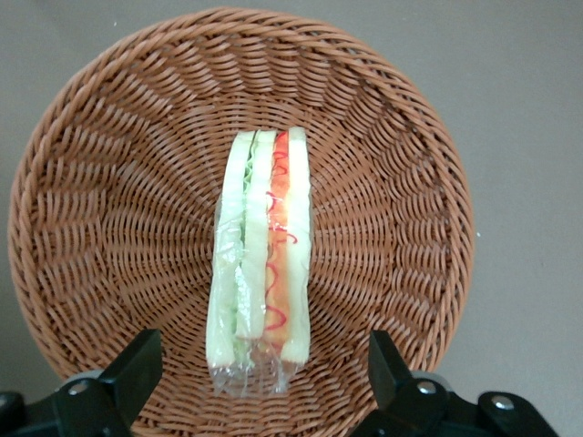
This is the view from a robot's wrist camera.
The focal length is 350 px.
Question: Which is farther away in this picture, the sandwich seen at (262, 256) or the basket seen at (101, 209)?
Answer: basket

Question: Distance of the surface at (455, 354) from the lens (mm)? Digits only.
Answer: 296

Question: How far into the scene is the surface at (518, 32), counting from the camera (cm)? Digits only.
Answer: 26.6

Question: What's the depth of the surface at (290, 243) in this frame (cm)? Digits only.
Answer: 18.2

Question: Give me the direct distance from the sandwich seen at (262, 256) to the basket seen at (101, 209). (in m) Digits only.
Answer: 0.150

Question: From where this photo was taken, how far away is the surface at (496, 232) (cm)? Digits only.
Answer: 28.4

